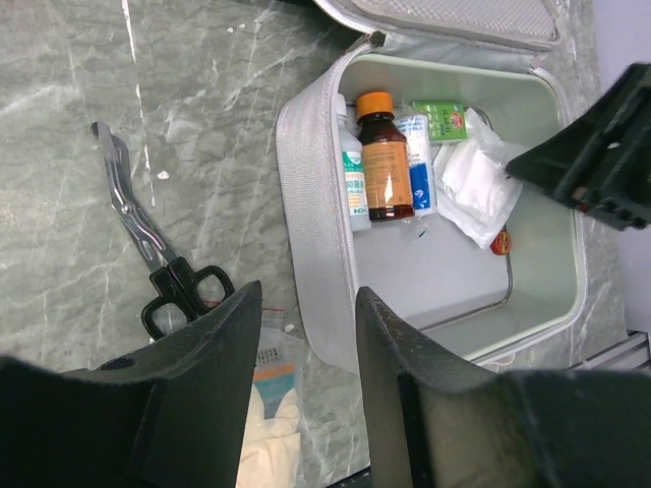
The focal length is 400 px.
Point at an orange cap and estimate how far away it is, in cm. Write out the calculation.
Pixel: (373, 102)
Opposite edges: (357, 106), (392, 101)
Size in the image = √((392 - 357)² + (106 - 101)²) = 35 px
Physical size ≈ 2.7 cm
Depth = focal length · physical size / size in the image = 400 · 2.7 / 35 = 30.9 cm
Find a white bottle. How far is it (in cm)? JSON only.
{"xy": [351, 146], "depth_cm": 27.8}
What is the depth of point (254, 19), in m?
0.301
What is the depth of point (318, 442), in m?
0.315
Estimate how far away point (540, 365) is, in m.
0.459
